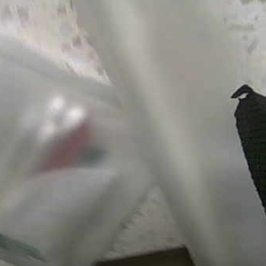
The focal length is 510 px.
the sachet at (39, 171) camera range: 17.7 cm
camera range to the spot at pixel (190, 60): 15.0 cm
closer: the spot at pixel (87, 214) or the spot at pixel (155, 23): The spot at pixel (155, 23)
